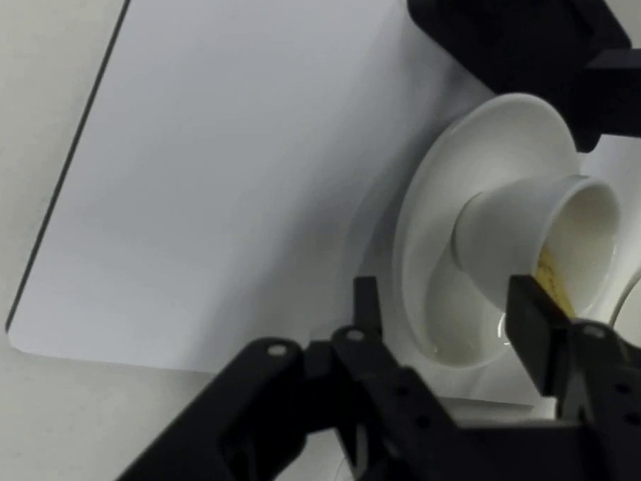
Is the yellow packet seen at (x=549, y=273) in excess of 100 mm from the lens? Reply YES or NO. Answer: YES.
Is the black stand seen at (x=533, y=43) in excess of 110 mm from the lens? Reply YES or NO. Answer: YES.
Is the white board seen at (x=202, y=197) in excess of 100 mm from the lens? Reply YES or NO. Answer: YES.
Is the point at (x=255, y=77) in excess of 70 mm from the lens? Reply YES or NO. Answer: YES.
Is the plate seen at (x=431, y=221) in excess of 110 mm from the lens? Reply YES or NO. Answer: YES.
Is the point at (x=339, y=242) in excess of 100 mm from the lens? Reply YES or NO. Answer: YES.
